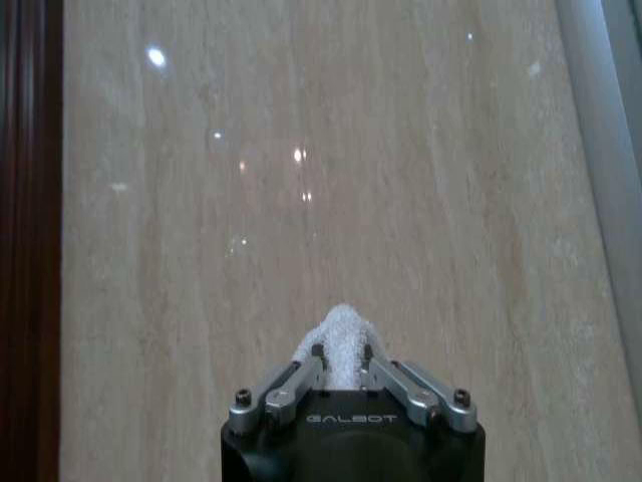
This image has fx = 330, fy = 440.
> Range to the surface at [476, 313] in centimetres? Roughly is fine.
29 centimetres
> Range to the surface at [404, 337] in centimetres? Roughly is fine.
30 centimetres
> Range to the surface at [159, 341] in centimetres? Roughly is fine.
30 centimetres
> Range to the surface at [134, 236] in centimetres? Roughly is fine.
31 centimetres
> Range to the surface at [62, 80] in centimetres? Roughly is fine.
33 centimetres
